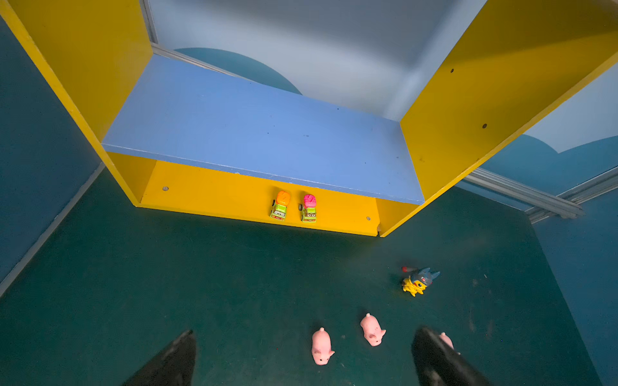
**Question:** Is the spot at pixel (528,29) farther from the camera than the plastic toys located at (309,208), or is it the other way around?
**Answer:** That would be the plastic toys located at (309,208).

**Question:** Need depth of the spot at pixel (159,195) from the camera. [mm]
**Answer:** 388 mm, roughly.

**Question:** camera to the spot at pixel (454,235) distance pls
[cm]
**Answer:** Around 56.1 cm.

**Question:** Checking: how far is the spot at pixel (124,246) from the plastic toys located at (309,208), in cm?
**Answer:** Roughly 31.3 cm.

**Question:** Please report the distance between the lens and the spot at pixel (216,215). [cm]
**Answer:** Roughly 40.8 cm from the viewpoint.

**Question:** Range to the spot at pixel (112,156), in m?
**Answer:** I'd estimate 0.289 m.

